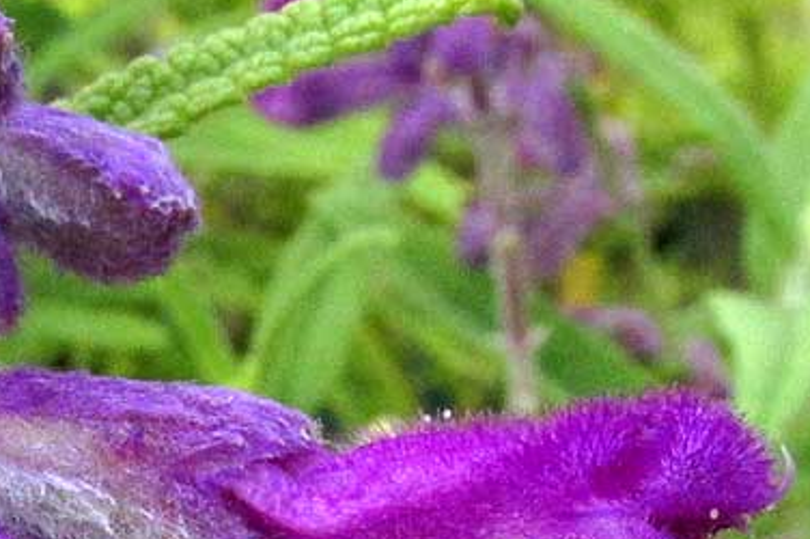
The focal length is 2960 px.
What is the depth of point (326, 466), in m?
0.07
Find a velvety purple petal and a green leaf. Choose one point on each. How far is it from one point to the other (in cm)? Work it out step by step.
Velvety purple petal: at (531, 518), depth ~ 7.3 cm
Green leaf: at (294, 44), depth ~ 8.0 cm
Difference across the image ~ 1.4 cm
Depth difference = 8.0 - 7.3 = 0.7 cm
Distance = sqrt(difference across the image**2 + depth difference**2) = sqrt(1.4**2 + 0.7**2) = 1.6 cm
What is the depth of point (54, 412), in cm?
7.4
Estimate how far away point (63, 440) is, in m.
0.07
